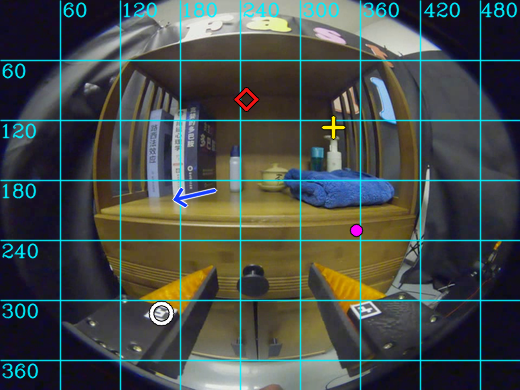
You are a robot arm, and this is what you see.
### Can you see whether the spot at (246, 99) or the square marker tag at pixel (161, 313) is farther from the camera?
spot at (246, 99)

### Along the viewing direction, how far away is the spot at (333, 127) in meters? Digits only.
0.527

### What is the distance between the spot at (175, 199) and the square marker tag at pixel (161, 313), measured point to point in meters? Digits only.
0.321

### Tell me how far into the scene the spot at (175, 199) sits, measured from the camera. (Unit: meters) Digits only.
0.347

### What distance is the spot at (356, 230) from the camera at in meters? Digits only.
0.210

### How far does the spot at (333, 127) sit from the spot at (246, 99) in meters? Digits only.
0.315

